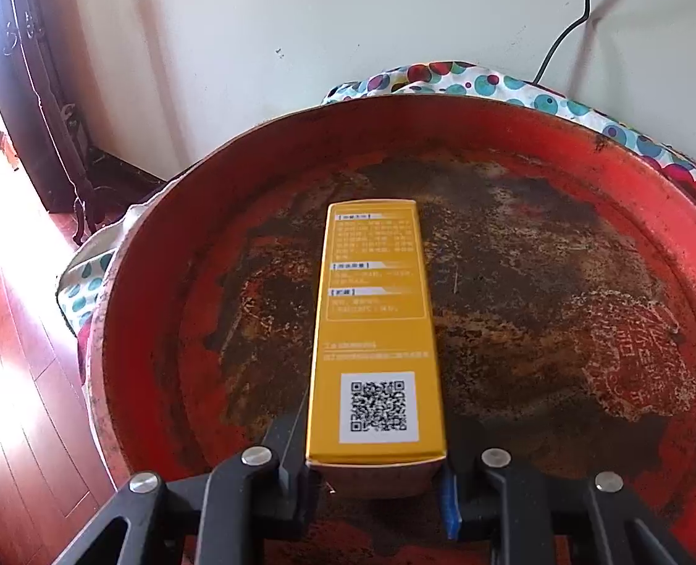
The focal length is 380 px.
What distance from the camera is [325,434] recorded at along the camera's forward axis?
8.1cm

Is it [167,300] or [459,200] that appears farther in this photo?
[459,200]

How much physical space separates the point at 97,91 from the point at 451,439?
71.94 inches

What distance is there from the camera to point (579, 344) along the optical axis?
0.483 ft

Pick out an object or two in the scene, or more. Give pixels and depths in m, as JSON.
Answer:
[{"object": "yellow box", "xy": [376, 333], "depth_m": 0.098}]

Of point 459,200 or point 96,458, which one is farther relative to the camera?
point 96,458

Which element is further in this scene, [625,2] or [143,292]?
[625,2]

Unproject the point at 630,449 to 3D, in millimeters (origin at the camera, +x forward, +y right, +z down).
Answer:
(110, 112, 68)

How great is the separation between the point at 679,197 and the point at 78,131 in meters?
2.311

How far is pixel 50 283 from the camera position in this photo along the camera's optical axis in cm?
111.9

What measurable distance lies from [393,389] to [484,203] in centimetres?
16.8

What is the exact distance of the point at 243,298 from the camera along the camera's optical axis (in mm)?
179

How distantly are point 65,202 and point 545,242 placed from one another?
2026 mm

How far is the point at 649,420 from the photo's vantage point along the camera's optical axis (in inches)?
4.55

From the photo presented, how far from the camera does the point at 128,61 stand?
36.34 inches

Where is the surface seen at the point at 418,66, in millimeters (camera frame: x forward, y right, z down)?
(366, 74, -240)

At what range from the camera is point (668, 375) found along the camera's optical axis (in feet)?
0.418

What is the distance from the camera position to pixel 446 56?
415 mm
